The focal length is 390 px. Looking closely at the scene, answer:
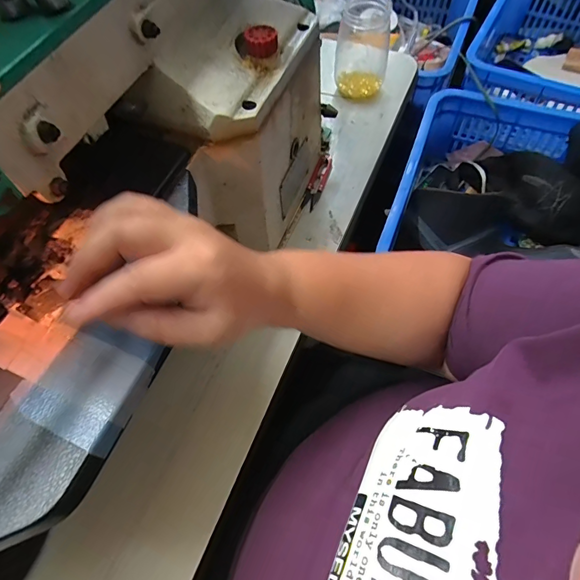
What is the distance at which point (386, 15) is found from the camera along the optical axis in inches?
21.05

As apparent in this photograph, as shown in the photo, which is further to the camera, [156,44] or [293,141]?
[293,141]

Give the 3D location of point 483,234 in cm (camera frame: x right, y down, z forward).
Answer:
(31.4, -9.1, 63.3)

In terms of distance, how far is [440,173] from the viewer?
0.746 metres

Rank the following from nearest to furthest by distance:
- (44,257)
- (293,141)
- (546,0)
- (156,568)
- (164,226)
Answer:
(164,226)
(44,257)
(156,568)
(293,141)
(546,0)

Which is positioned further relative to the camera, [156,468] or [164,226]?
[156,468]

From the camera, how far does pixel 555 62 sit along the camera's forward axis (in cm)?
84.3

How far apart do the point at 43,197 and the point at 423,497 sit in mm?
299

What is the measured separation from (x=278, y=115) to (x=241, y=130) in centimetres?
5.7

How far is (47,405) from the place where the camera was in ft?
0.770

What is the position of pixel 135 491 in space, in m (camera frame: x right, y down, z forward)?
(-0.149, 0.194, 0.374)

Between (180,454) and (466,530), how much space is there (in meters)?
0.279

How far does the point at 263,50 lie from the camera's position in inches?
13.32

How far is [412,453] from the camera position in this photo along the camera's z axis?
0.239m

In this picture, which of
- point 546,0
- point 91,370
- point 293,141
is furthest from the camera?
point 546,0

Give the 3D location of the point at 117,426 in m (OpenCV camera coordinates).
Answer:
(-0.105, 0.083, 0.237)

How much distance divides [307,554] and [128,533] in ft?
0.637

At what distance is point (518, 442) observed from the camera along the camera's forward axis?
206mm

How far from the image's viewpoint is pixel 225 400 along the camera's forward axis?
40.4cm

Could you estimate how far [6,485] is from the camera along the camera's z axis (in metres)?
0.215

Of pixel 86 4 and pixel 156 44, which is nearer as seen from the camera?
pixel 86 4

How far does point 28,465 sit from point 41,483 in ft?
0.047

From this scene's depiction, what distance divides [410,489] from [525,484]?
60 millimetres
